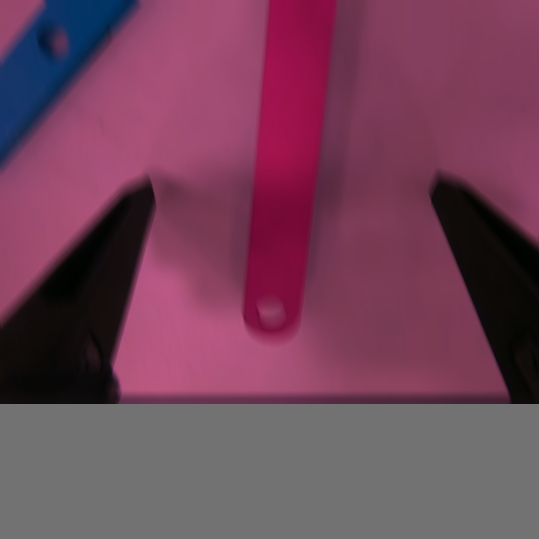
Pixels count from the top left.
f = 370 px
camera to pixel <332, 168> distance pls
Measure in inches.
About 5.2 in.
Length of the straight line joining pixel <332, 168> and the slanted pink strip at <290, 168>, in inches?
About 0.9 in.
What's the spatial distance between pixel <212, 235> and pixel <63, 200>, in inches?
About 2.2 in.
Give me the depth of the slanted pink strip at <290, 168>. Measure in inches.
About 4.5 in.
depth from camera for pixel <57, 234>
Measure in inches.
About 5.4 in.
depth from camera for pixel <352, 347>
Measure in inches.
About 5.6 in.
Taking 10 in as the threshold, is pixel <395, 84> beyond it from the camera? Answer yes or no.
No.
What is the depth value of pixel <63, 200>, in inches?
About 5.3 in.
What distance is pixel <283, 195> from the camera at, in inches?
About 4.6 in.
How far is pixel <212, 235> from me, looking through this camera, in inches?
About 5.4 in.
